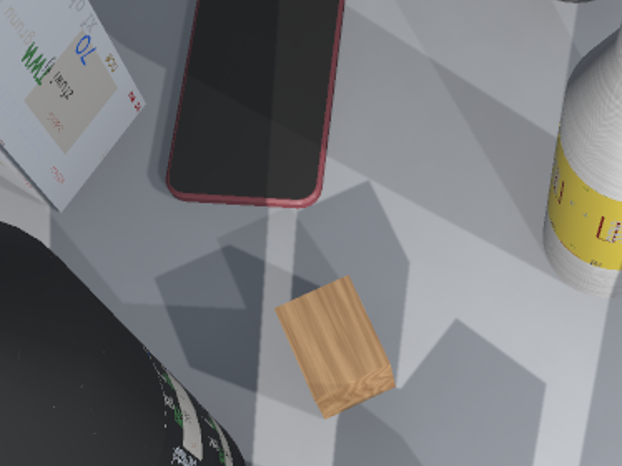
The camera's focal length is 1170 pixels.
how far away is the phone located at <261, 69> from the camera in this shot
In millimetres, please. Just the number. 591
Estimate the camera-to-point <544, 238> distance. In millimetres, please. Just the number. 539
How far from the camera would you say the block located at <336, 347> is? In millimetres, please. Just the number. 499
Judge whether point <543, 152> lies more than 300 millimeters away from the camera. Yes.
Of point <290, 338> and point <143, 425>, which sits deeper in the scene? point <290, 338>
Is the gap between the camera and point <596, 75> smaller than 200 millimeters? No.
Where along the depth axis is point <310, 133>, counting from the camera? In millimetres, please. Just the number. 574
